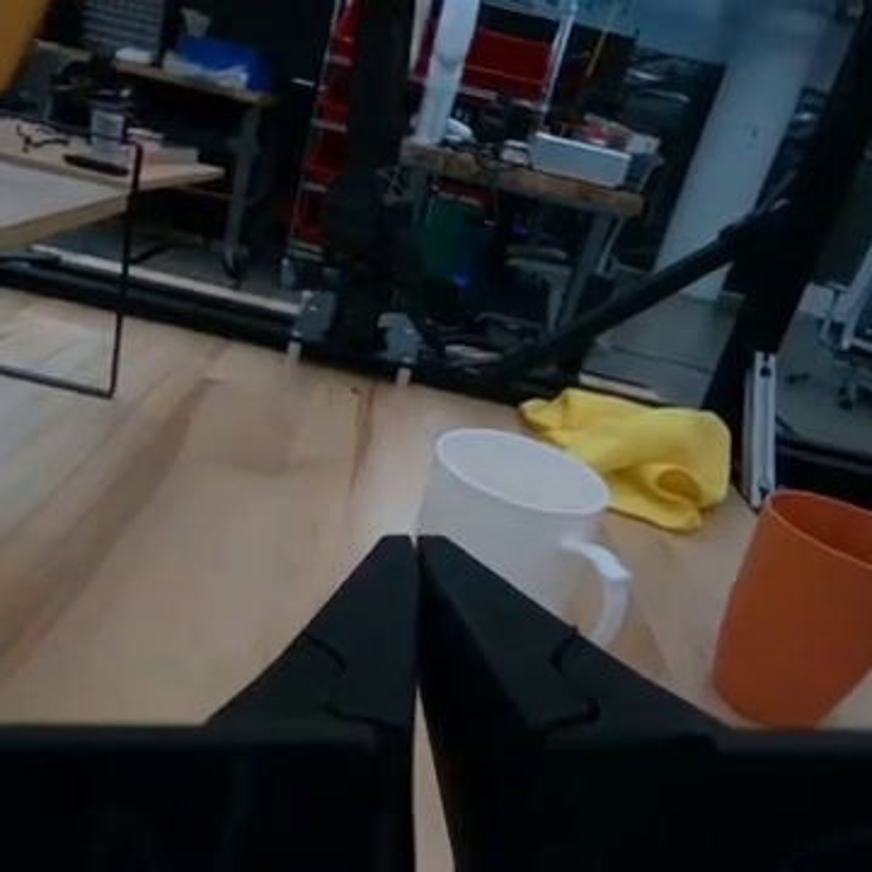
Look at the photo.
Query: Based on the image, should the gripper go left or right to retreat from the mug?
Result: Left
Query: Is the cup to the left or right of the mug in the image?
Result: Right
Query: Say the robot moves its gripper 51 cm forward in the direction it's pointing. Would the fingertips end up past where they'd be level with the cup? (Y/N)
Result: Y
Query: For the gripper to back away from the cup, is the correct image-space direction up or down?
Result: Up
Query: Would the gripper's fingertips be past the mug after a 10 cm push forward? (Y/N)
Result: N
